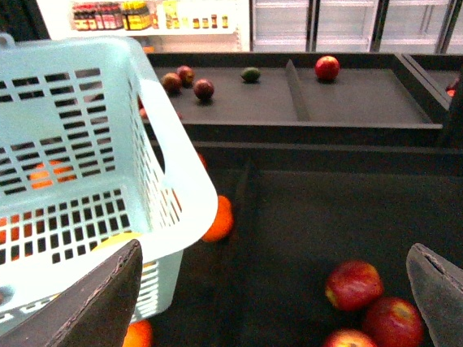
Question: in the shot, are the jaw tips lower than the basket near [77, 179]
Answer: yes

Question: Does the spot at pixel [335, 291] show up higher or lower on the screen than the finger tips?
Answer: lower

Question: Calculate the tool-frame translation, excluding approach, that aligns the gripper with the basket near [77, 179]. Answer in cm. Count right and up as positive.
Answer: [-23.9, -14.5]

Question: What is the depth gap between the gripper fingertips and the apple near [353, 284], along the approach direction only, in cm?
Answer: 26.9

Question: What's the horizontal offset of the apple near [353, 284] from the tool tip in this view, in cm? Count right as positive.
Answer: 15.1

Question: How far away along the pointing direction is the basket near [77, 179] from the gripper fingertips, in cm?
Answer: 30.0

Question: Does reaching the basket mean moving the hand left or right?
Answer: left

